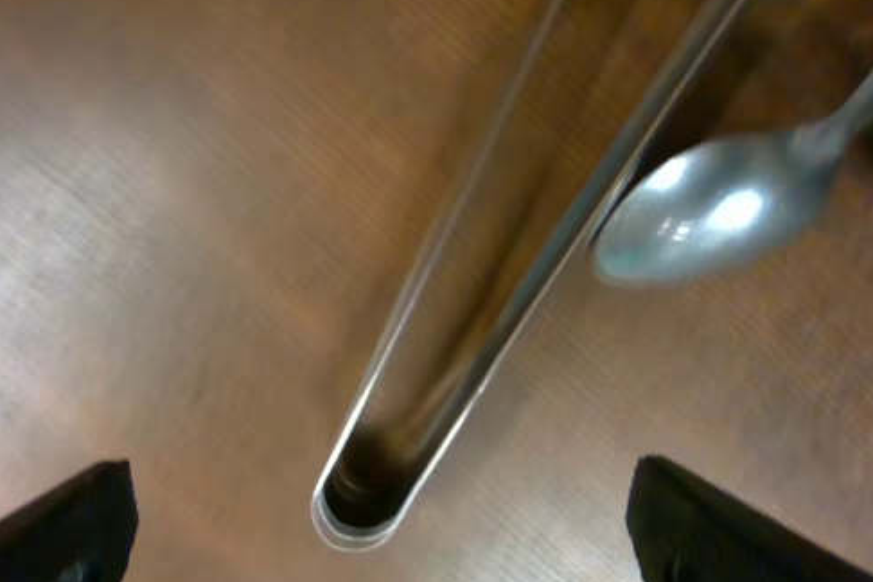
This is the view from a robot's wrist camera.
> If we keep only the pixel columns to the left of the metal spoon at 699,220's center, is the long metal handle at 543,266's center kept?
yes
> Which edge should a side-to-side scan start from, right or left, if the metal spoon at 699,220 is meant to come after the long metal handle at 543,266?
left
